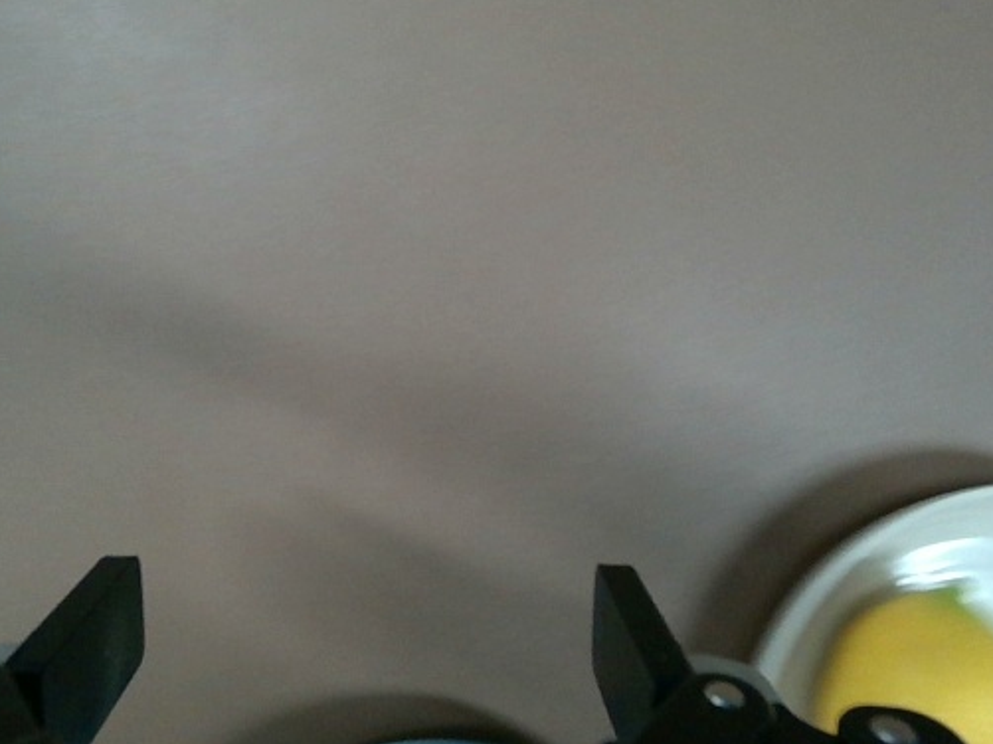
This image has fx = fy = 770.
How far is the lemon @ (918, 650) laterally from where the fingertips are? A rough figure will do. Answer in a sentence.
To line the gripper up with the lemon @ (918, 650), it needs to move 19cm right.
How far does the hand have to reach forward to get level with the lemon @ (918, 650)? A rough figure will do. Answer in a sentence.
The along-axis distance from the fingertips to the lemon @ (918, 650) works out to 10cm.
